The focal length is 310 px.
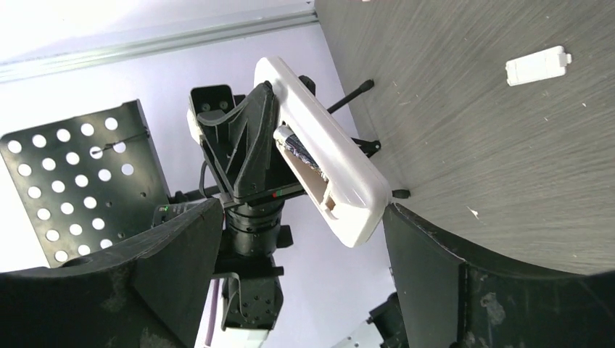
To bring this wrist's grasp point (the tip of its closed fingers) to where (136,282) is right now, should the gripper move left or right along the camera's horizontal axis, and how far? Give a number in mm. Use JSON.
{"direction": "left", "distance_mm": 39}

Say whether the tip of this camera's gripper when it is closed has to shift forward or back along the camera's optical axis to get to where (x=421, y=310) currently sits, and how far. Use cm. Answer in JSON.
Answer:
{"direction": "back", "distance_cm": 4.7}

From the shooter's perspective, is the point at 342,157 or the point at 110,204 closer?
the point at 342,157

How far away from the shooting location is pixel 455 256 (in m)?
0.083

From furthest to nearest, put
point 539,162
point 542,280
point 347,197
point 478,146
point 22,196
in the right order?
point 22,196
point 478,146
point 539,162
point 347,197
point 542,280

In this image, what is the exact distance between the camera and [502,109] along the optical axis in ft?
1.069

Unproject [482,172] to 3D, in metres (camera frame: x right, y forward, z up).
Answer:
(0.210, 0.379, 0.003)

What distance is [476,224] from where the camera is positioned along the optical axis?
41.7cm

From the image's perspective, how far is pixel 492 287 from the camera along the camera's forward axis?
0.208 feet

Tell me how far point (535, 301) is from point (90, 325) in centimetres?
8.2

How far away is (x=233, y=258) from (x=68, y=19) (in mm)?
742

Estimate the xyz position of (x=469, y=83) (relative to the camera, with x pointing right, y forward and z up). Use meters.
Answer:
(0.186, 0.361, 0.107)

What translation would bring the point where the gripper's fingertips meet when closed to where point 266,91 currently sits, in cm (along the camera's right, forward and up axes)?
(-2.1, 2.9, 6.4)

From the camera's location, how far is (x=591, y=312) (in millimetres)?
46

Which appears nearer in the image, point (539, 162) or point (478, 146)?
point (539, 162)

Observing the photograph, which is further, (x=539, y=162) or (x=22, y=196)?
(x=22, y=196)

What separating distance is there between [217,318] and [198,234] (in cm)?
27.0

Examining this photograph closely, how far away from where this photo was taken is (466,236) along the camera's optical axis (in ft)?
1.453

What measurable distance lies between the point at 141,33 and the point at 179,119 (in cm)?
23.3

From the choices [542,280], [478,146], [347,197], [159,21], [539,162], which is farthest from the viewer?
[159,21]

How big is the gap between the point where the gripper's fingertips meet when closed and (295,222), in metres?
0.651

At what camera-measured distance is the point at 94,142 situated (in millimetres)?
560

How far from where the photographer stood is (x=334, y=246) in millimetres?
791

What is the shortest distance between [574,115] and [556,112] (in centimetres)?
1.5

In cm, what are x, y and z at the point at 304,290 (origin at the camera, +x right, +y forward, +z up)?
(-1.3, 76.3, -28.1)

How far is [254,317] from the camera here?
0.329 metres

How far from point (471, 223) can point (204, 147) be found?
0.359 meters
